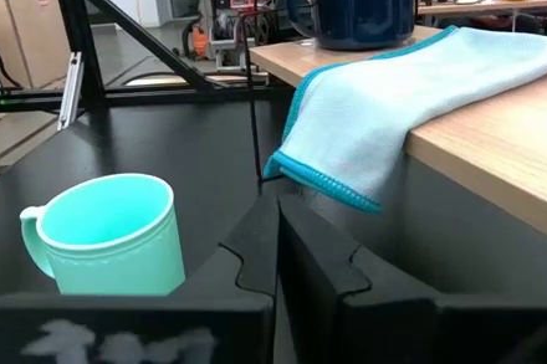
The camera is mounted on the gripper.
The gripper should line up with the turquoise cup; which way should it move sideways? left
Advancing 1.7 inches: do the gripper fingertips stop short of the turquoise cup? Yes
